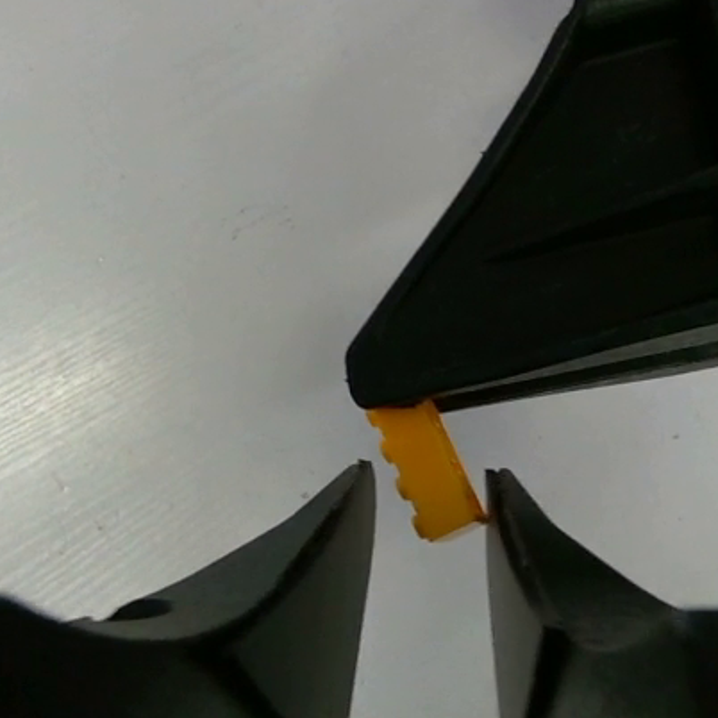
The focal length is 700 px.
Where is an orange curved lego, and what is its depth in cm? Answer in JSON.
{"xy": [434, 484], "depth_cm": 14.0}
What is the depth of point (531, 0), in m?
0.32
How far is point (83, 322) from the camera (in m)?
0.26
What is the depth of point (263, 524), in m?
0.29
